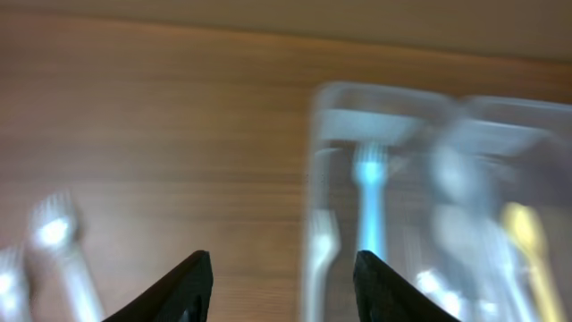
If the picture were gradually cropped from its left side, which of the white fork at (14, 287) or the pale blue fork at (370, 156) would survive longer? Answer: The pale blue fork
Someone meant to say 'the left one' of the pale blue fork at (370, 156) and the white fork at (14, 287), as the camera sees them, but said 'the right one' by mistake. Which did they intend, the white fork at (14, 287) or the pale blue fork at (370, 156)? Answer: The white fork
